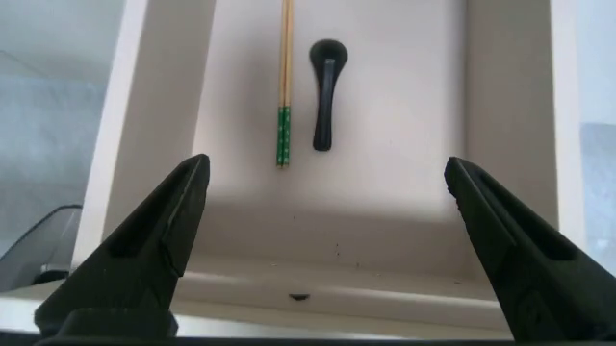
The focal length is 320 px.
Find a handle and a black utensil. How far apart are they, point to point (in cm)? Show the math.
Handle: at (321, 140), depth ≈ 38.5 cm
Black utensil: at (328, 51), depth ≈ 39.2 cm
Gap across the image ≈ 11.3 cm
Depth gap = 39.2 - 38.5 = 0.7 cm
Total distance = √(gap across the image² + depth gap²) = √(11.3² + 0.7²) = 11.3 cm
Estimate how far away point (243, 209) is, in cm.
37.2
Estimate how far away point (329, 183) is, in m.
0.380
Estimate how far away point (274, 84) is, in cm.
40.9
